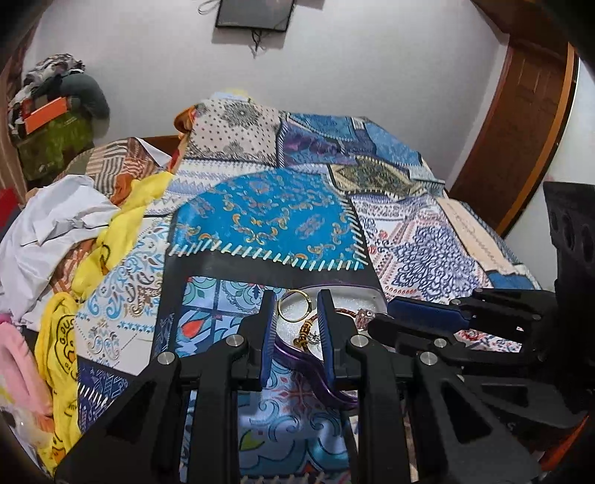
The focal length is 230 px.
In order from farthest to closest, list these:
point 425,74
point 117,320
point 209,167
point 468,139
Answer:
point 468,139
point 425,74
point 209,167
point 117,320

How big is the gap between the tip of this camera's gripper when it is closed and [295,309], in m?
0.045

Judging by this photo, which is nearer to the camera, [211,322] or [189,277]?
[211,322]

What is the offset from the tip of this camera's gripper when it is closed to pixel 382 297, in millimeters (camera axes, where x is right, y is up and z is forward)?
(73, -15, 53)

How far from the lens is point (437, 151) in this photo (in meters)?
1.706

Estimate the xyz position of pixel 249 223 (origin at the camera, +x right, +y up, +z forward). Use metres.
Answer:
(-0.052, 0.017, 0.242)

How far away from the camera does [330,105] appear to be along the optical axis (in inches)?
51.50

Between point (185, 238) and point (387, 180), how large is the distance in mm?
439

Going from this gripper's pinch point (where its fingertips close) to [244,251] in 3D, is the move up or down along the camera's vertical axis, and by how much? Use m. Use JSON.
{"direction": "up", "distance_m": 0.024}

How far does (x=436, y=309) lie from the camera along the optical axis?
0.123 m

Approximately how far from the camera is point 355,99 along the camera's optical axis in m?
1.300

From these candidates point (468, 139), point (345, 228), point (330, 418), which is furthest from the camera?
point (468, 139)

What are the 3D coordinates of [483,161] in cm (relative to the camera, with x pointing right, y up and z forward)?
(167.4, 70.9, 146.5)

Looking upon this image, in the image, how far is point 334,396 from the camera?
4.85 inches

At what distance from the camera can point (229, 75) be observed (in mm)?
1042

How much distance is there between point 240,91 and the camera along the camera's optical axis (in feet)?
3.717

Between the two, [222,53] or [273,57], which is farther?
[273,57]

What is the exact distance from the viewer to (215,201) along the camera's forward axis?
0.807 ft

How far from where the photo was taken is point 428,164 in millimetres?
1800

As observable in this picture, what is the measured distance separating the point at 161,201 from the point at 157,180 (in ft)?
0.376

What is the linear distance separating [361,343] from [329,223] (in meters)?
0.216

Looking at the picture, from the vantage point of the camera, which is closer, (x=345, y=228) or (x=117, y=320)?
(x=117, y=320)

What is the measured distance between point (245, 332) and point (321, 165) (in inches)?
17.08

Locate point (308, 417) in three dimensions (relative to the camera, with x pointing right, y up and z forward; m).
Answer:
(0.007, -0.124, 0.125)

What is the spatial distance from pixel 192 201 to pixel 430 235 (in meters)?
0.296

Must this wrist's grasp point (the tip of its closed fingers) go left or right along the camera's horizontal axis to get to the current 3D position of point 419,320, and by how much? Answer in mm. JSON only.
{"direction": "right", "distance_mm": 82}
